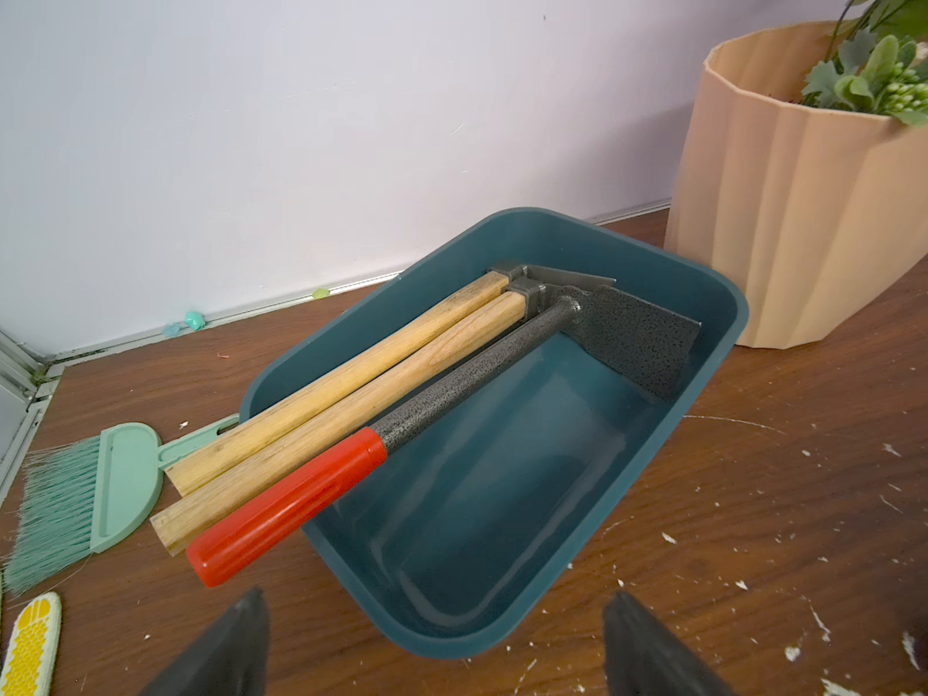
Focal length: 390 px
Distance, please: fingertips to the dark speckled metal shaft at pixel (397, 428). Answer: Around 15.5cm
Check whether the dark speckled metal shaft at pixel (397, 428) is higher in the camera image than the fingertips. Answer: Yes
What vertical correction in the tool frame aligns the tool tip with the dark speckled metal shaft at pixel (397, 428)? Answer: 5.1cm down
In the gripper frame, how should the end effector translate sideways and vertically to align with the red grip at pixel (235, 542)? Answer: 9.7cm left / 6.8cm down
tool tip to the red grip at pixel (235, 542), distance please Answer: Around 14.1cm
